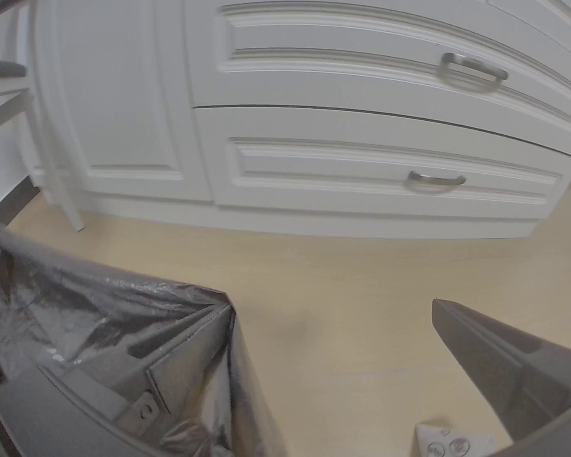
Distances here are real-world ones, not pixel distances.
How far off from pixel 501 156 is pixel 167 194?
635mm

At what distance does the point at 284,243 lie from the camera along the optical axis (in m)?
0.44

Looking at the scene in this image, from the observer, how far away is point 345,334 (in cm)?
30.3

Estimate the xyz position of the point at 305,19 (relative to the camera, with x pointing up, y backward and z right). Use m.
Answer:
(0.241, -0.180, 0.011)

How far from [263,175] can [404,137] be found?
232mm

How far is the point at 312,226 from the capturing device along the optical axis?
16.72 inches

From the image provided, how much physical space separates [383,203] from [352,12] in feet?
0.97

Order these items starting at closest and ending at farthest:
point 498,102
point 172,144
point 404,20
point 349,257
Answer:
1. point 404,20
2. point 498,102
3. point 172,144
4. point 349,257

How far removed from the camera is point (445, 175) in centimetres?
28.5

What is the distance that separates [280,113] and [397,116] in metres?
0.17

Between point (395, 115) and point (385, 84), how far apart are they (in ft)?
0.15

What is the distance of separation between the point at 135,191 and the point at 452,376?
66.7 cm

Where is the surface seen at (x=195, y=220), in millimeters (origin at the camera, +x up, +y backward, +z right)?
(15, -467, -199)

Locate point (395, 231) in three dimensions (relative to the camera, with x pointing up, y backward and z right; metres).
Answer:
(-0.010, -0.402, 0.222)

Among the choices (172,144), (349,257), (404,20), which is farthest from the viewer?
(349,257)

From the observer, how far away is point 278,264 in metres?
0.41

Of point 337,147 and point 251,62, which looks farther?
point 337,147

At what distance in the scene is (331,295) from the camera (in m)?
0.35

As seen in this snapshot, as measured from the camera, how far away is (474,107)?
0.20 metres

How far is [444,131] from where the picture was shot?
23.6 centimetres

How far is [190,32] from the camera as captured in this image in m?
0.21

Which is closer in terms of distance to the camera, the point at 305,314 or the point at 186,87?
the point at 186,87
